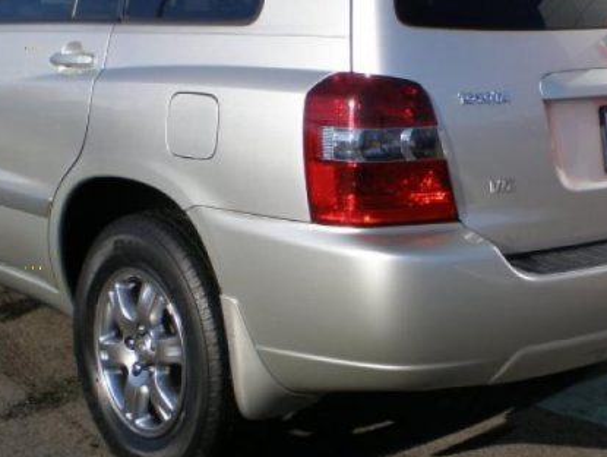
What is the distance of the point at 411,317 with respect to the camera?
3.43m

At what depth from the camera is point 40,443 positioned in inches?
176

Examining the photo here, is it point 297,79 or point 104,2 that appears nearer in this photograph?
point 297,79

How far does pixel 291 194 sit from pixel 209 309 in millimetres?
483

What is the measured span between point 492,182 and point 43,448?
1.79 meters

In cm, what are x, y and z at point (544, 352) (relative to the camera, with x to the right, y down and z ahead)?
(65, 33, 367)

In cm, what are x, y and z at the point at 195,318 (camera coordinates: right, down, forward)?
(-30, 25, 383)

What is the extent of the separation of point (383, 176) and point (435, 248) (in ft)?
0.73

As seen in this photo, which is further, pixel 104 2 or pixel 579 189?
pixel 104 2

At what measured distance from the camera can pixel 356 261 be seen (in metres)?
3.43

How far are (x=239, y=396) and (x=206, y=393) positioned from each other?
0.09 metres

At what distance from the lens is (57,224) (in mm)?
4431

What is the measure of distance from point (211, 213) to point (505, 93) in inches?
34.0

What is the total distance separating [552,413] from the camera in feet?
15.4

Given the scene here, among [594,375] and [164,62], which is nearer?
[164,62]

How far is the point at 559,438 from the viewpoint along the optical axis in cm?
447

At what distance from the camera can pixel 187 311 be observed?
152 inches

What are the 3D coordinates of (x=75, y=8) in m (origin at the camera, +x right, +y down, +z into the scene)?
(-0.76, -0.73, 4.52)

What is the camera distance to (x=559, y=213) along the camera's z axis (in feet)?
12.1

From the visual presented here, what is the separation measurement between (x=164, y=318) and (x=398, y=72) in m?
1.10

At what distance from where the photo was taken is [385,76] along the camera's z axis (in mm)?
3472
